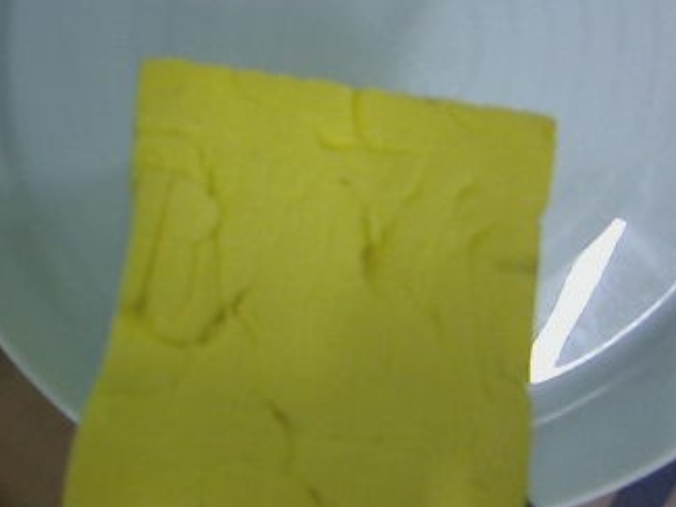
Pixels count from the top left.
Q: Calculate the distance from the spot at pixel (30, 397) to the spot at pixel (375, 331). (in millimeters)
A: About 103mm.
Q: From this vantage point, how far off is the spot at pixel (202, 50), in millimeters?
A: About 182mm.
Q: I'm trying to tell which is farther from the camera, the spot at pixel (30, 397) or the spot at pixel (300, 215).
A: The spot at pixel (30, 397).
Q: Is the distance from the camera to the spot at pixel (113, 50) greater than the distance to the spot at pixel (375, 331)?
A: Yes.
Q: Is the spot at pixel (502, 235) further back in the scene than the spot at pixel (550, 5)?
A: No.
